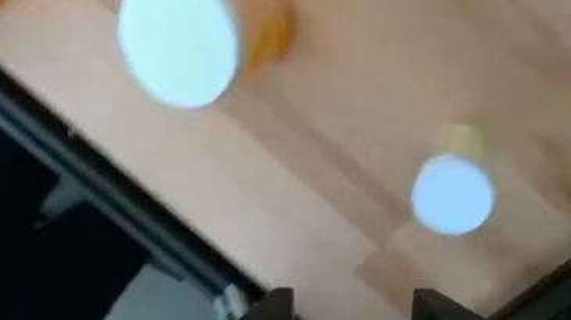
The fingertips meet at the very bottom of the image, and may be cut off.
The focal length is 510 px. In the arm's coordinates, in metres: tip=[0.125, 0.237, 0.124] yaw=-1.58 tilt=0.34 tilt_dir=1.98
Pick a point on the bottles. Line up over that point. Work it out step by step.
Bottles: pixel (180, 33)
Spot straight below the gripper: (428, 128)
Gap right in the picture ≈ -0.075 m
Gap up in the picture ≈ 0.045 m
Picture right, in the arm's axes = (cos(yaw), sin(yaw)) = (cos(-1.58), sin(-1.58)) = (-0.009, -1.000)
Picture up, in the arm's axes = (-sin(yaw), cos(yaw)) = (1.000, -0.009)
Move = gap right × picture right + gap up × picture up = -0.075 × (-0.009, -1.000) + 0.045 × (1.000, -0.009) = (0.046, 0.075) m
Goal = tip + move = (0.125, 0.237) + (0.046, 0.075) = (0.171, 0.312) m
Length of the move = √(0.046² + 0.075²) = 0.088 m
Lined up before the move (within 0.02 m)? 0.088 ≥ 0.02, so no
